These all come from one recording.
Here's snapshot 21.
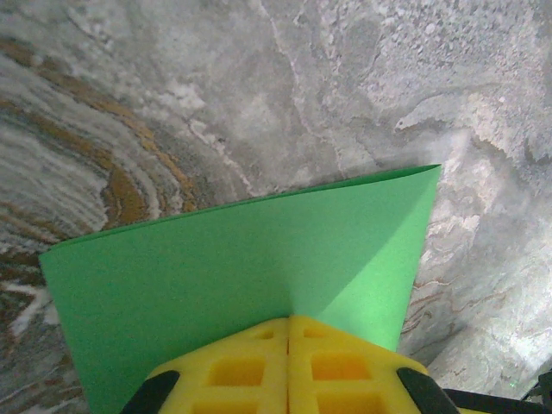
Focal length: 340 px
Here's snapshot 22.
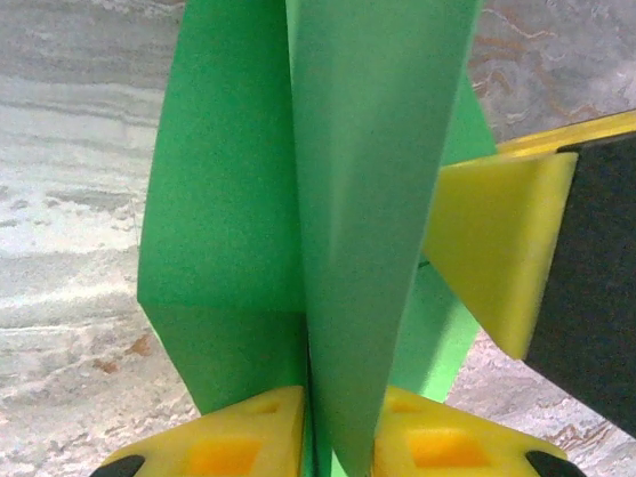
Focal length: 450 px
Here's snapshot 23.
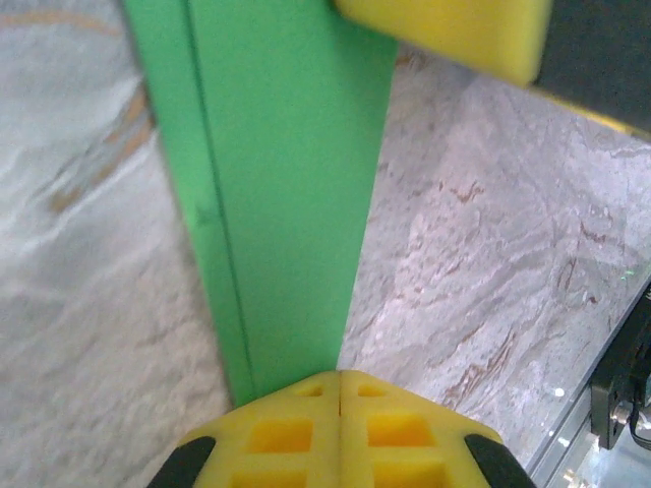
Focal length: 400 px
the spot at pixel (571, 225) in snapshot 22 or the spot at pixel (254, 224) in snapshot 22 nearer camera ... spot at pixel (571, 225) in snapshot 22
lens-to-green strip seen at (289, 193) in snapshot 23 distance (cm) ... 8
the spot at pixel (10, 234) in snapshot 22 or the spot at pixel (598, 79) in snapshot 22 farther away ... spot at pixel (598, 79) in snapshot 22
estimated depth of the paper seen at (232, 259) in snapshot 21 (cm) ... 7
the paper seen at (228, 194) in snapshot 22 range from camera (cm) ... 10
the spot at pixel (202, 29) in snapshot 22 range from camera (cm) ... 9
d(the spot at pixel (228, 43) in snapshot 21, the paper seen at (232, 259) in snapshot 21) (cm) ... 4
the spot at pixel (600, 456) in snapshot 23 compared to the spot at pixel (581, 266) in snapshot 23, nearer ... spot at pixel (581, 266) in snapshot 23
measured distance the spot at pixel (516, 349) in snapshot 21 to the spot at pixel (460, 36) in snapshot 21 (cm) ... 25
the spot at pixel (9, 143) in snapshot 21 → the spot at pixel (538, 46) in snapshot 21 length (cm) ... 15
